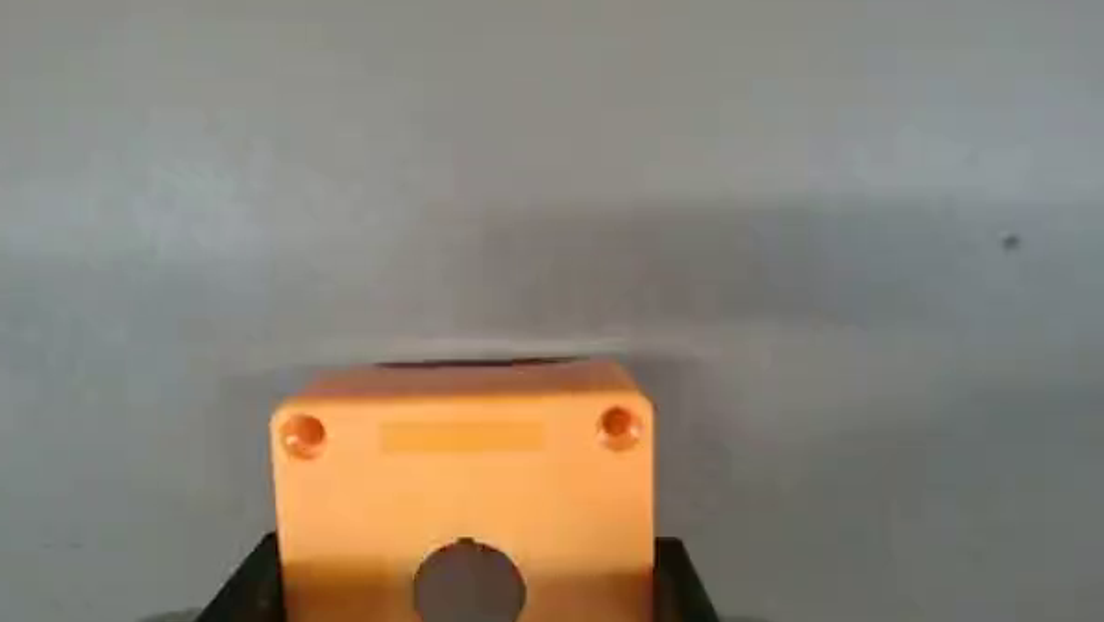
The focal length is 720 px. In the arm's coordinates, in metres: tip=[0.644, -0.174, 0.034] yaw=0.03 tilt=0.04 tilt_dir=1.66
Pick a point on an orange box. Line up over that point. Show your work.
Orange box: pixel (468, 500)
Where the gripper would land: (477, 557)
Offset right in the image ≈ 0.000 m
Offset up in the image ≈ 0.020 m
Image right, in the arm's axes = (cos(yaw), sin(yaw)) = (cos(0.03), sin(0.03)) = (1.000, 0.030)
Image up, in the arm's axes = (-sin(yaw), cos(yaw)) = (-0.030, 1.000)
Move = offset right × image right + offset up × image up = 0.000 × (1.000, 0.030) + 0.020 × (-0.030, 1.000) = (-0.001, 0.020) m
Goal = tip + move = (0.644, -0.174) + (-0.001, 0.020) = (0.643, -0.154) m
Distance to move = √((-0.001)² + 0.020²) = 0.02002 m
Already lined up (within 0.02 m)? 0.02002 ≥ 0.02, so no
